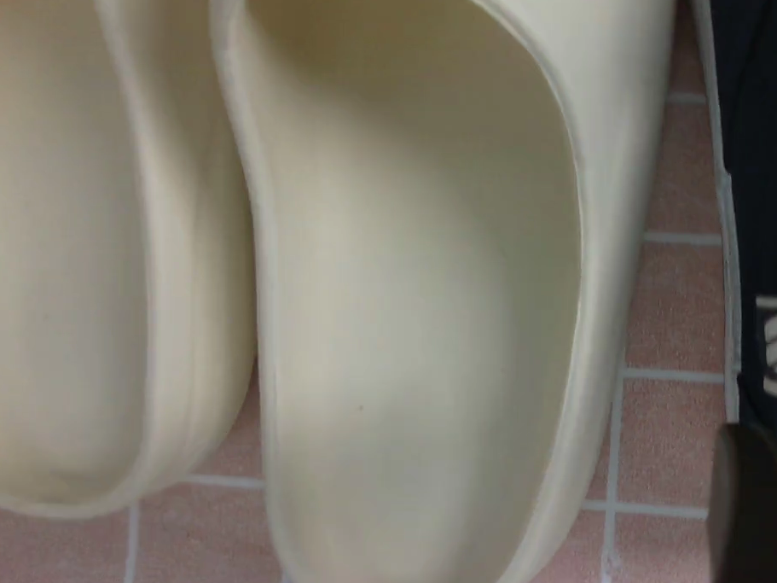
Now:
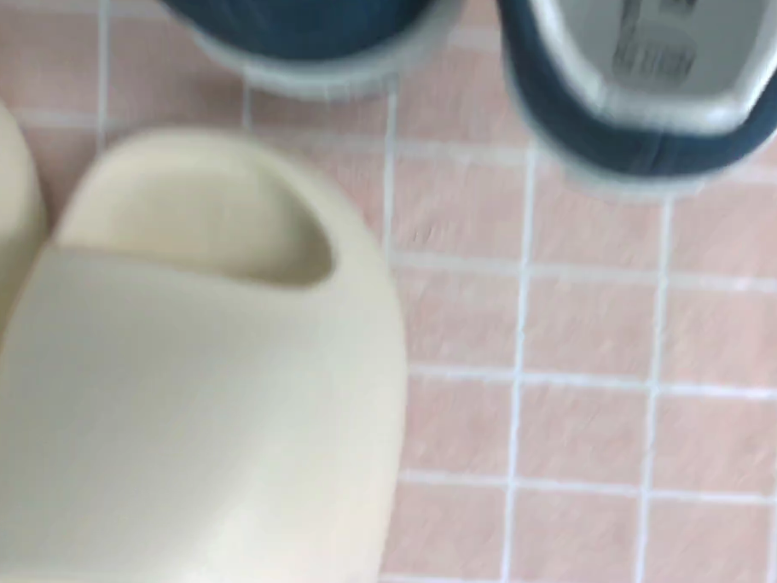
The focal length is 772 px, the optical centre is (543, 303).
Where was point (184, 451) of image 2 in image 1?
out of view
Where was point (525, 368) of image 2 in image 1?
out of view
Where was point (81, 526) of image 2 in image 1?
out of view
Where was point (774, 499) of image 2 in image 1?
out of view
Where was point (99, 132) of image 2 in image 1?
out of view
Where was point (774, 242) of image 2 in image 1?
out of view
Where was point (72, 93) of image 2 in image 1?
out of view
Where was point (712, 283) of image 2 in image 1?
out of view
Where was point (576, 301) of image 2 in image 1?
out of view
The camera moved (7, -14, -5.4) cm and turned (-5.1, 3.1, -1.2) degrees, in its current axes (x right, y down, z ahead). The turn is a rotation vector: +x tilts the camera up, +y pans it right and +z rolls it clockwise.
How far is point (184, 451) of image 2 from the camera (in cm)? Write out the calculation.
Same point in image 1: out of view, so can't triangulate
Depth by eye ≈ 20.1 cm
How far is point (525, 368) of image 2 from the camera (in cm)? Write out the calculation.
Same point in image 1: out of view, so can't triangulate
Depth by eye ≈ 27.3 cm
